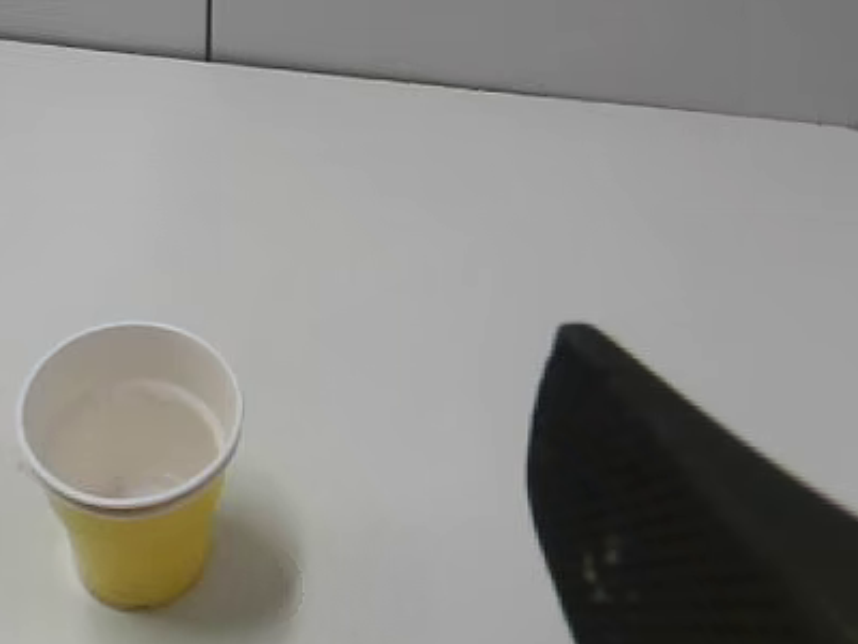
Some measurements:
> Ignoring left-right and up-down, how far ahead of the fingers along the tool axis is the cup at pixel (131, 464)? No need to be exact. Use a full sentence.
Only counting the approach direction, the cup at pixel (131, 464) is forward of the fingertip plane by 0.21 m.
> In the wrist view, how should the gripper be shifted to sit in line with the cup at pixel (131, 464)? No need to be exact. Use a full sentence.
Lining up the fingers on the cup at pixel (131, 464) means moving them 0.05 m left and 0.18 m down.
